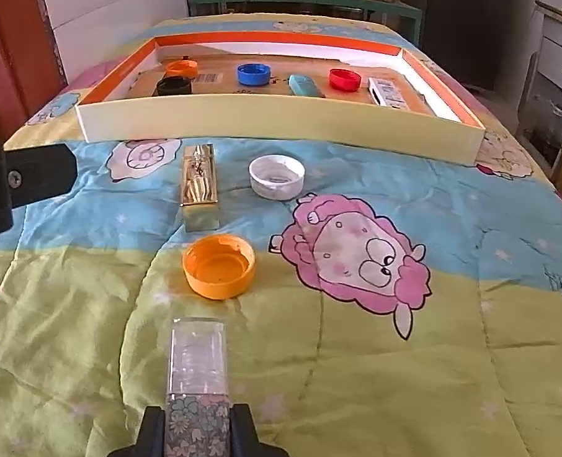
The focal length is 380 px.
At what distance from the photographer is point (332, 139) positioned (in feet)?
0.868

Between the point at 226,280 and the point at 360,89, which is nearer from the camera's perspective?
the point at 226,280

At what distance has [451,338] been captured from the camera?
0.151 m

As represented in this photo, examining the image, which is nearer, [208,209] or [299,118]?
[208,209]

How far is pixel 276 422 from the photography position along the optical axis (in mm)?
119

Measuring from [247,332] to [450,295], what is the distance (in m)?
0.099

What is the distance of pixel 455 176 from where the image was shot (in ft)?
0.833

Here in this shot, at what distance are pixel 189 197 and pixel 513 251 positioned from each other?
19.0cm

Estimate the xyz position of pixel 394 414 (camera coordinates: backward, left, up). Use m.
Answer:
(-0.123, -0.045, -0.064)

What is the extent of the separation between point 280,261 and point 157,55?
0.367 meters

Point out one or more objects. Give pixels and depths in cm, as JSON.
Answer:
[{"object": "cartoon sheep quilt", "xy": [389, 382], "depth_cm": 13.3}, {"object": "white cap", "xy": [276, 176], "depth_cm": 22.2}, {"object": "gold box", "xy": [200, 184], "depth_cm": 19.4}, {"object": "orange cap", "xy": [219, 274], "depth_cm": 16.3}]

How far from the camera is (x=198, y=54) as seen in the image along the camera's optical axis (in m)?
0.430

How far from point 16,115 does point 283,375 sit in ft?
1.322

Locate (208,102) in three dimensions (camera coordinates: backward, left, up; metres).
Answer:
(-0.247, 0.045, 0.087)

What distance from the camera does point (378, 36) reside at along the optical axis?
2.077 feet

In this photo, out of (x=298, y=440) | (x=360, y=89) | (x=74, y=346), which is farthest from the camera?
(x=360, y=89)

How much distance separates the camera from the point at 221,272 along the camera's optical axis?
0.538ft

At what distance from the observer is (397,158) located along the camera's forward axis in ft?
0.854
